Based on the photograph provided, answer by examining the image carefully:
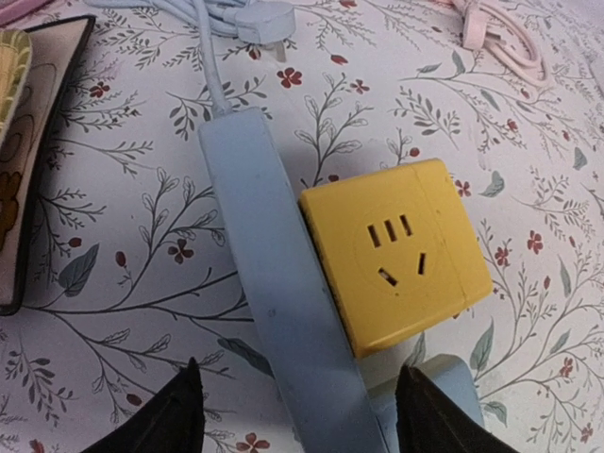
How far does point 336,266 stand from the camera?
0.327ft

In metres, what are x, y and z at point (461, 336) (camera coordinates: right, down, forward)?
(0.090, 0.063, 0.156)

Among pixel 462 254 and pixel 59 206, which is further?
pixel 59 206

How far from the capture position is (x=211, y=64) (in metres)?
0.162

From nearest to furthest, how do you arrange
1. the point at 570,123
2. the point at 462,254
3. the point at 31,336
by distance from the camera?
the point at 462,254 → the point at 31,336 → the point at 570,123

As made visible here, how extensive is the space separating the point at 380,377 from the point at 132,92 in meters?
0.219

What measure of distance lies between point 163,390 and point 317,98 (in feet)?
0.567

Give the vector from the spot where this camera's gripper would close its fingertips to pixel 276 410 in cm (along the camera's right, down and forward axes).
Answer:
(-1.2, 3.8, 4.2)

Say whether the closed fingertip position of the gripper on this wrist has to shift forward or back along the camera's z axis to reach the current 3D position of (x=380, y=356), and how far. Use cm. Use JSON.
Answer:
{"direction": "forward", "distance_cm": 5.5}

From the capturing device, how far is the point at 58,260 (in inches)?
5.55

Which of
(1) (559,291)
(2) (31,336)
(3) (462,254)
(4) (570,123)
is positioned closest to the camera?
(3) (462,254)

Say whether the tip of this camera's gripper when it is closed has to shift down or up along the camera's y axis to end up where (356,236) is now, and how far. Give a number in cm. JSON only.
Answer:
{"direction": "up", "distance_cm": 4.7}

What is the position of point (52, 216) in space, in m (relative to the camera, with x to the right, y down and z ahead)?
(-0.141, -0.003, 0.147)

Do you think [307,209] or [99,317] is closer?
[307,209]

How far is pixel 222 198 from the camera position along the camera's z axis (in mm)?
109

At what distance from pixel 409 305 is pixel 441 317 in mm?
14

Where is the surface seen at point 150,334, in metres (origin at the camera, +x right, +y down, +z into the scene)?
(-0.072, 0.054, 0.138)

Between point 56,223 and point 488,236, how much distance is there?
10.06 inches

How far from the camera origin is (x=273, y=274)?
0.102 m

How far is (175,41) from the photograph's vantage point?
0.624 ft

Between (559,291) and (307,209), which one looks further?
(559,291)

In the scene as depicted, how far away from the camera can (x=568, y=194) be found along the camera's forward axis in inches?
7.76

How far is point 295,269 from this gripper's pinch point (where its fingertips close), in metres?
0.038

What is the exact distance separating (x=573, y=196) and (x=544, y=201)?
4.4 centimetres

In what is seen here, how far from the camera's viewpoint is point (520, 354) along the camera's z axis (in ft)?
0.513

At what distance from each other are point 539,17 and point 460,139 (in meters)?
0.312

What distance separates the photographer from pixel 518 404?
147mm
